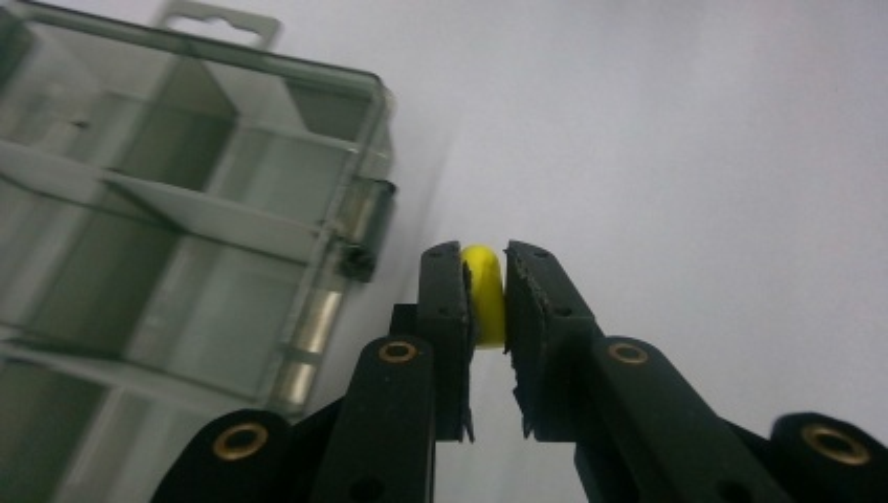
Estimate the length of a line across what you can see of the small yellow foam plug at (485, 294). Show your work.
Actual span ≈ 2.0 cm
Edges: (478, 247), (494, 346)
Span in pixels = √((494 - 478)² + (346 - 247)²) = 100 px
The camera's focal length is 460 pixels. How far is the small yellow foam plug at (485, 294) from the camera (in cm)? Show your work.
Depth = focal length × actual span / span in pixels = 460 × 2.0 / 100 = 9.2 cm
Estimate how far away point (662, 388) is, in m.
0.06
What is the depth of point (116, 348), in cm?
14.1
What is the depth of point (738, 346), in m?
0.15
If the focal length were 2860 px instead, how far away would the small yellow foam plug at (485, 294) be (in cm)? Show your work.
Depth = focal length × actual span / span in pixels = 2860 × 2.0 / 100 = 57.2 cm
